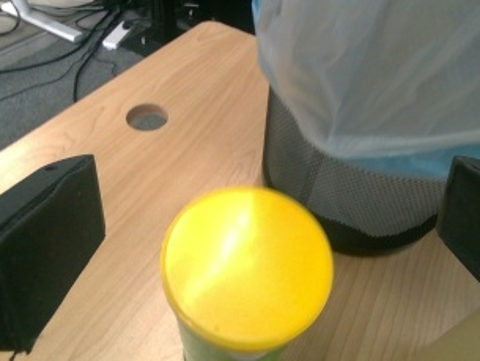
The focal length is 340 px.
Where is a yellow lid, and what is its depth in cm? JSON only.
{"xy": [247, 267], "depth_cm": 13.6}
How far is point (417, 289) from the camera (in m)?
0.302
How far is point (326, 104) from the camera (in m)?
0.171
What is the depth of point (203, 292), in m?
0.129
